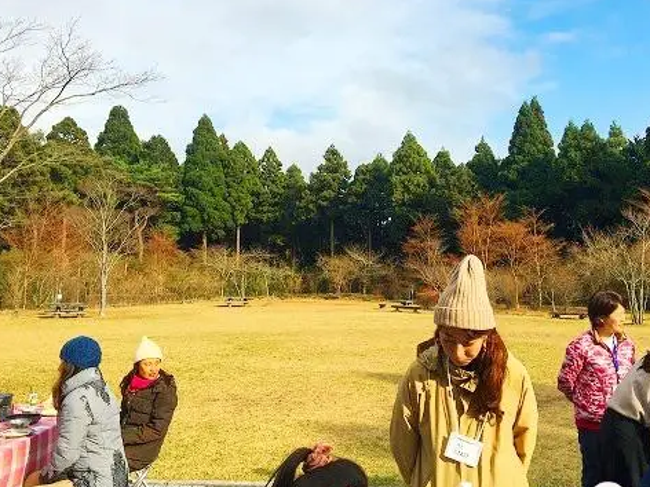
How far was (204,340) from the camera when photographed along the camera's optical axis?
1759 centimetres

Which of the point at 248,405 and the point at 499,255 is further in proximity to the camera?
the point at 499,255

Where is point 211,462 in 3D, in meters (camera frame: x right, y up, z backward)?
(-1.06, -2.06, -6.51)

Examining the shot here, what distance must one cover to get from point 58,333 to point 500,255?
2130 centimetres

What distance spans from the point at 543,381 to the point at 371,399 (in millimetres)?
3099

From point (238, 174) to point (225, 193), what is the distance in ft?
6.03

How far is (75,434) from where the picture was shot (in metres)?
3.77

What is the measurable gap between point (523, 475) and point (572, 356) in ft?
5.50

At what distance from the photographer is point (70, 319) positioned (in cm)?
2608

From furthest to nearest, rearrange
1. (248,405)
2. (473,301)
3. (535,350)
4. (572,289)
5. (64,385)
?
(572,289) > (535,350) > (248,405) > (64,385) > (473,301)

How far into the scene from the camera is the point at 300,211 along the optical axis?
45.7 metres

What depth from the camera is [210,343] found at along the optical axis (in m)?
16.9

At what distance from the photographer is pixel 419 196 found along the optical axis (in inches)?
1600

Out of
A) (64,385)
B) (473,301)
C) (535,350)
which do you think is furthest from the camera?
(535,350)

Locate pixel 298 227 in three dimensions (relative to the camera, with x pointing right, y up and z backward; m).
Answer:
(-1.83, 1.11, -46.83)

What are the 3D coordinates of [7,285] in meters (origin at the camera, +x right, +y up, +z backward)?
(-14.73, -1.92, -32.52)

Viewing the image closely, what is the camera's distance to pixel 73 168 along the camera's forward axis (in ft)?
125

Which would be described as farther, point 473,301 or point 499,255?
point 499,255

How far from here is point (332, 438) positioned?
7487 mm

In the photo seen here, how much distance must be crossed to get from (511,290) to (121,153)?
1148 inches

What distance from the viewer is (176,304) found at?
1418 inches

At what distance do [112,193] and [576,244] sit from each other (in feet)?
74.1

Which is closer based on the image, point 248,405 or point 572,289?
point 248,405
